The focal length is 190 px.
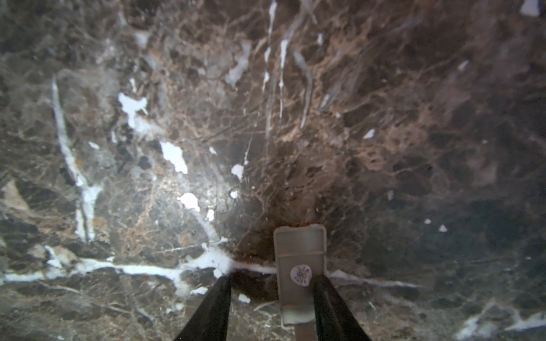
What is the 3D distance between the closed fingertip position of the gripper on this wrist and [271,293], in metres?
0.009

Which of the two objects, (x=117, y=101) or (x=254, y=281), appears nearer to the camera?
(x=117, y=101)

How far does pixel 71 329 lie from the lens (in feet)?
0.39

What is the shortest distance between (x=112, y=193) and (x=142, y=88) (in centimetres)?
4.9

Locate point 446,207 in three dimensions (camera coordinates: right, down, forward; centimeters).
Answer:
(7.6, 1.3, 8.3)

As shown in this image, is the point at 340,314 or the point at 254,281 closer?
the point at 340,314

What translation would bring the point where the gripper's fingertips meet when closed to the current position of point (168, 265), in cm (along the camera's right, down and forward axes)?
(-5.2, -0.7, 0.6)

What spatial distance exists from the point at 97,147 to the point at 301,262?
0.344 feet

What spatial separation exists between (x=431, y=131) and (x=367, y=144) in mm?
24

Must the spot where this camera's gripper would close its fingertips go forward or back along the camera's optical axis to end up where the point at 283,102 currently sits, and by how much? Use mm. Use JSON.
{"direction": "back", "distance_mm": 19}

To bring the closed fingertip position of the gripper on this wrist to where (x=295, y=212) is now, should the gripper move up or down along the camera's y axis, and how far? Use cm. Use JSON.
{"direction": "up", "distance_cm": 3.5}

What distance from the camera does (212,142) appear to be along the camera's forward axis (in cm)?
8.1

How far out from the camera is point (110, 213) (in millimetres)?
94

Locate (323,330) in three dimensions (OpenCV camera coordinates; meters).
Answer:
(0.021, 0.057, 0.076)

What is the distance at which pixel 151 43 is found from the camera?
73 mm

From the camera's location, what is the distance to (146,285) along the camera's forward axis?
0.10 metres

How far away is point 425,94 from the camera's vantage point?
72 mm

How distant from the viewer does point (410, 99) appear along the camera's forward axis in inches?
2.86

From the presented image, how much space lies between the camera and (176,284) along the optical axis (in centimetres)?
10.3

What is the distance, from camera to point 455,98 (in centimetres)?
7.2

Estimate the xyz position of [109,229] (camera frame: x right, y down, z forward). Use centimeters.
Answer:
(-8.1, 2.5, 9.6)

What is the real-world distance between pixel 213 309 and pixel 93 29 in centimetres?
10.8

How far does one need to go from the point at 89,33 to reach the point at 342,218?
0.405 feet
